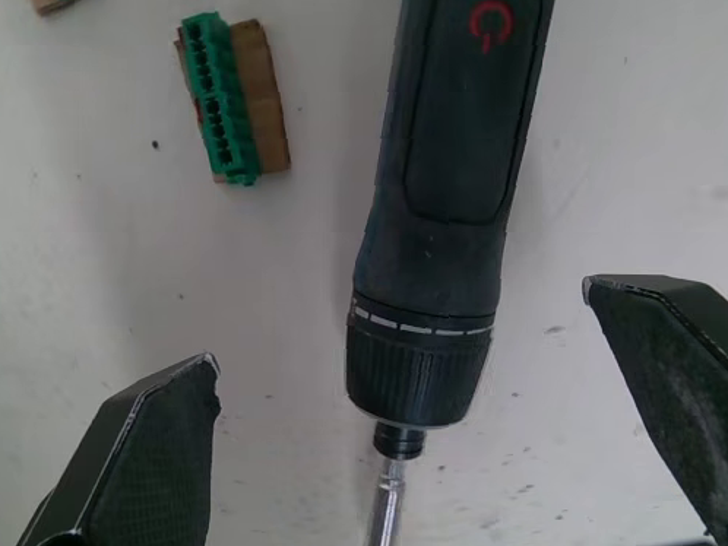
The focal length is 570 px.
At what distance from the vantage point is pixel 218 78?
0.155 m

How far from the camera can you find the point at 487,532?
0.583 feet

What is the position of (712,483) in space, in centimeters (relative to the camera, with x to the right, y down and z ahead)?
(4.5, 2.7, 7.2)

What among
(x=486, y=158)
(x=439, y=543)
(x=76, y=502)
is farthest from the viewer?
(x=439, y=543)

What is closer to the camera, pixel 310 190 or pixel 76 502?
pixel 76 502

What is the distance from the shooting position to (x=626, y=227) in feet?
0.511

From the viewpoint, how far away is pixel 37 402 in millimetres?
214

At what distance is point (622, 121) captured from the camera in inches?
6.02

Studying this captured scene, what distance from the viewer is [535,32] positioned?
126 millimetres

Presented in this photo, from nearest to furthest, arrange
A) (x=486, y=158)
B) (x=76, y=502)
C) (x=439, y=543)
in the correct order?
1. (x=76, y=502)
2. (x=486, y=158)
3. (x=439, y=543)

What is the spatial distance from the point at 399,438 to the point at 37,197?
0.155 m

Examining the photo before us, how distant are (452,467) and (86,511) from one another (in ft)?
0.445

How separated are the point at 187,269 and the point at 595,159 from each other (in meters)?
0.131

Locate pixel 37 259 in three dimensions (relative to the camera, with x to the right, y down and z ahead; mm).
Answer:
(-120, -5, 205)

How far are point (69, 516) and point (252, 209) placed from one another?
130mm

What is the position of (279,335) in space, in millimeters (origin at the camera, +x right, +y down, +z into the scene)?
(-27, 21, 185)

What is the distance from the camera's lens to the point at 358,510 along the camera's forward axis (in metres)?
0.187

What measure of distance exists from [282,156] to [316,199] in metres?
0.018

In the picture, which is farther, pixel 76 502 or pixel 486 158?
pixel 486 158

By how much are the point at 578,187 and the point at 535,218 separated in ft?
0.045

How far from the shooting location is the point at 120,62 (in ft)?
0.614

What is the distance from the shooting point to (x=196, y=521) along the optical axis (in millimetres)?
82

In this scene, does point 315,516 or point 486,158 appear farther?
point 315,516
